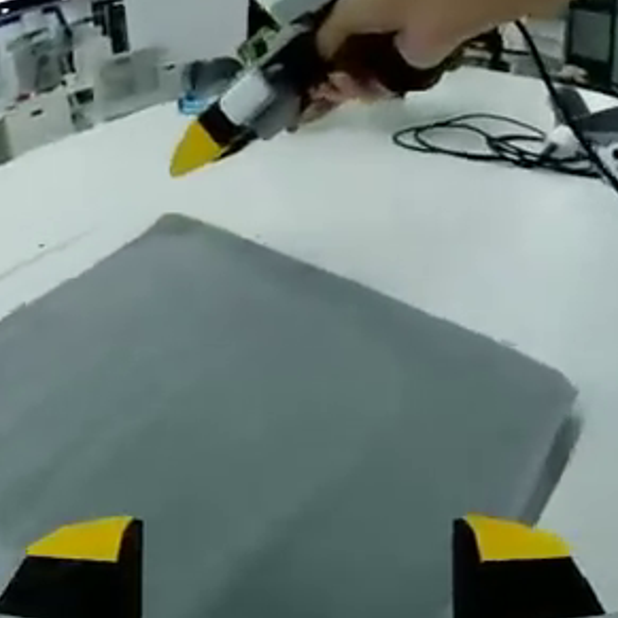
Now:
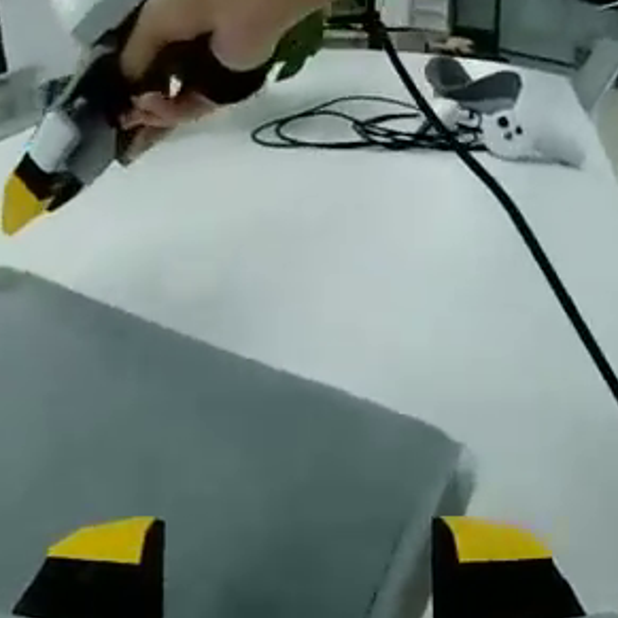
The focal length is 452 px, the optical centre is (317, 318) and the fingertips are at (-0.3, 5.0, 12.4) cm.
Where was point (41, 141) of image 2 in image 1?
[236, 95]
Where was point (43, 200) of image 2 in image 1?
[221, 148]
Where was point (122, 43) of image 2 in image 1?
[317, 26]
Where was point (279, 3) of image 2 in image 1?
[464, 16]
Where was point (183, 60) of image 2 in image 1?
[367, 51]
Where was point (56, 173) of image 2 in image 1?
[242, 126]
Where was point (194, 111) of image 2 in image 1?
[370, 95]
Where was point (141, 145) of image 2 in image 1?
[308, 117]
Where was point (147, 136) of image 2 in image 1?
[317, 111]
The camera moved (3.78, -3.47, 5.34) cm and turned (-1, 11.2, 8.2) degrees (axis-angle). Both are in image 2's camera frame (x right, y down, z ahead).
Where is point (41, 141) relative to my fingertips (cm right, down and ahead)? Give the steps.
Match in image 1: (236, 95)
Lens distortion: too large to triangulate
Depth by eye ≈ 19.3 cm
Right of the camera ≈ -14.6 cm
Down from the camera ≈ -9.4 cm
Offset = (right, down, depth) - fingertips = (-14.6, -9.4, 19.3) - (-0.3, 5.0, 12.4) = (-14.3, -14.4, 6.9) cm
Between the fingers? no
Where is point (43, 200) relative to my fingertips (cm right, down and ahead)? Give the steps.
Match in image 1: (221, 148)
Lens distortion: too large to triangulate
Depth by eye ≈ 22.2 cm
Right of the camera ≈ -16.0 cm
Down from the camera ≈ -6.9 cm
Offset = (right, down, depth) - fingertips = (-16.0, -6.9, 22.2) - (-0.3, 5.0, 12.4) = (-15.7, -11.9, 9.8) cm
Between the fingers? no
